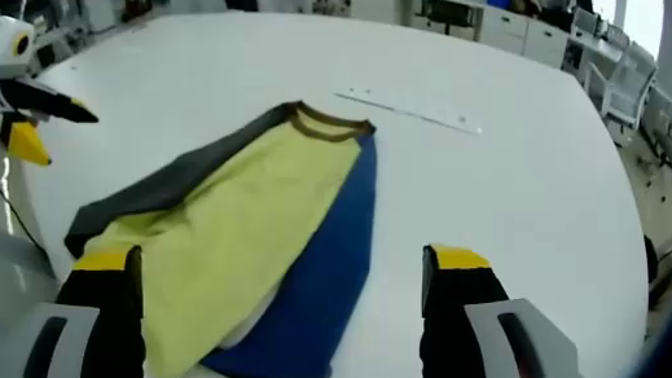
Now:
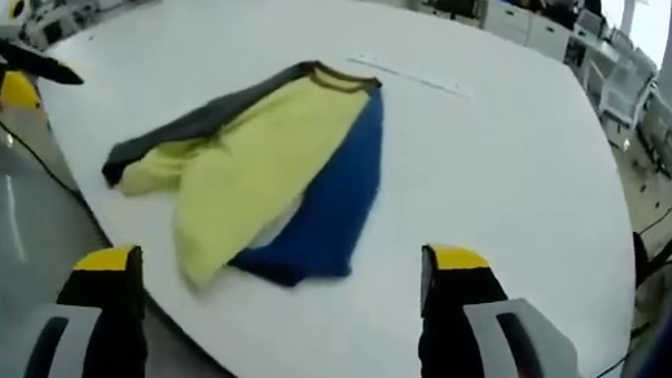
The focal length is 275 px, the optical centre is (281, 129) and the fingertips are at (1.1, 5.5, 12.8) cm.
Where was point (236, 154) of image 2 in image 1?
[203, 231]
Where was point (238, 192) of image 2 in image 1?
[207, 280]
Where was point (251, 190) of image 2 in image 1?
[222, 277]
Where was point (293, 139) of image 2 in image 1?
[269, 208]
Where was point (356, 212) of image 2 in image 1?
[342, 305]
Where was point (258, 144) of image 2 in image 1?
[229, 216]
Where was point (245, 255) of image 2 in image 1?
[215, 358]
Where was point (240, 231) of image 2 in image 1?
[209, 329]
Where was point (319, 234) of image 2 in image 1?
[296, 337]
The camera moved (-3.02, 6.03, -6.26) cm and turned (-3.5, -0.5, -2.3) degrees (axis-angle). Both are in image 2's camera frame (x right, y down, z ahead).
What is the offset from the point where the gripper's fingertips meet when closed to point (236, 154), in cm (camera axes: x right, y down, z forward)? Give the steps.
Same point in image 1: (203, 231)
Lens distortion: too large to triangulate
Depth ≈ 34.4 cm
Right of the camera = (x - centre x) × depth / focal length = (236 - 281) × 34.4 / 275 = -5.6 cm
Down from the camera = (y - centre y) × depth / focal length = (154 - 129) × 34.4 / 275 = 3.1 cm
From the fingertips = (right, down, depth) - fingertips = (-5.6, 3.1, 34.4) - (1.1, 5.5, 12.8) = (-6.7, -2.4, 21.6) cm
Is that point where the fingertips would close? no
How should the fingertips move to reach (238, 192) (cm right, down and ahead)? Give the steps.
Same point in image 1: (207, 280)
Lens distortion: too large to triangulate
Depth ≈ 29.8 cm
Right of the camera ≈ -4.7 cm
Down from the camera ≈ 7.0 cm
From the fingertips = (right, down, depth) - fingertips = (-4.7, 7.0, 29.8) - (1.1, 5.5, 12.8) = (-5.8, 1.5, 17.0) cm
Is that point where the fingertips would close? no
